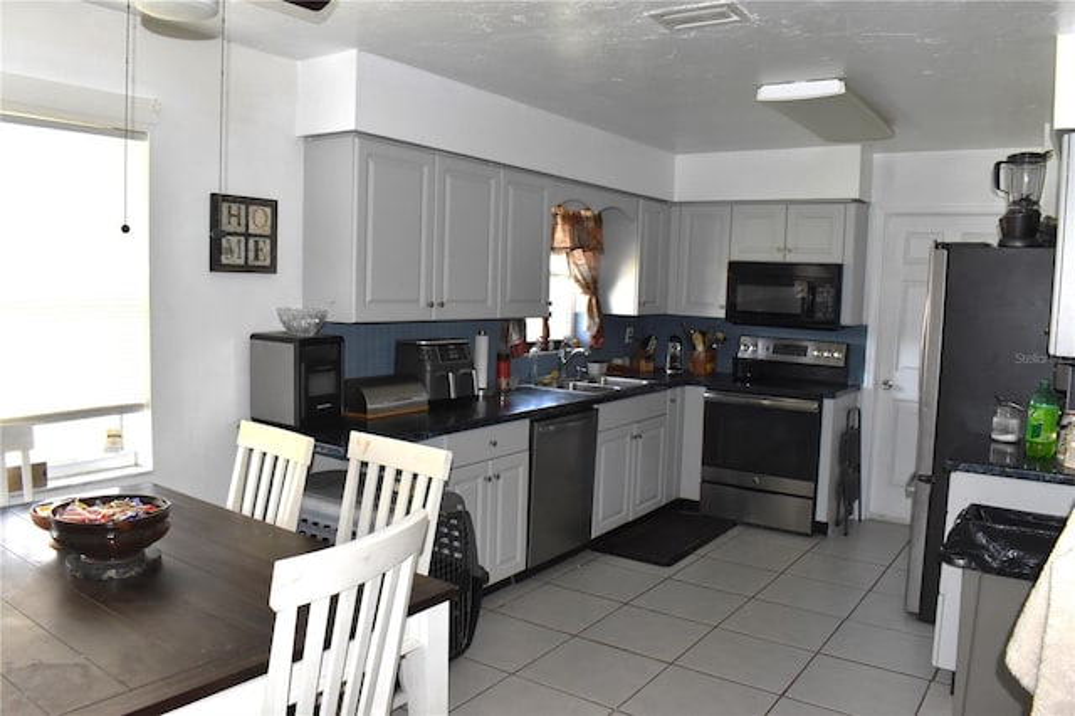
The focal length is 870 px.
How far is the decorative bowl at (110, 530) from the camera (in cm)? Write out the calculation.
Opposite edges: (50, 531), (170, 521)
Real span ≈ 28.7 cm
Apparent span = √((170 − 50)² + (531 − 521)²) = 120 px
Distance from the camera = focal length × real span / apparent span = 870 × 28.7 / 120 = 208.1 cm
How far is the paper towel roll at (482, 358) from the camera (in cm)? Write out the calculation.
Opposite edges: (481, 330), (480, 393)
Real span ≈ 34.6 cm
Apparent span = √((481 − 480)² + (393 − 330)²) = 63 px
Distance from the camera = focal length × real span / apparent span = 870 × 34.6 / 63 = 477.8 cm
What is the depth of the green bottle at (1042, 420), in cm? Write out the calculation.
Opposite edges: (1047, 379), (1038, 460)
Real span ≈ 33.3 cm
Apparent span = √((1047 − 1038)² + (460 − 379)²) = 81 px
Distance from the camera = focal length × real span / apparent span = 870 × 33.3 / 81 = 357.7 cm
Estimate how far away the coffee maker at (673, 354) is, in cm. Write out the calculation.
Opposite edges: (675, 335), (673, 374)
Real span ≈ 27.7 cm
Apparent span = √((675 − 673)² + (374 − 335)²) = 39 px
Distance from the camera = focal length × real span / apparent span = 870 × 27.7 / 39 = 617.9 cm
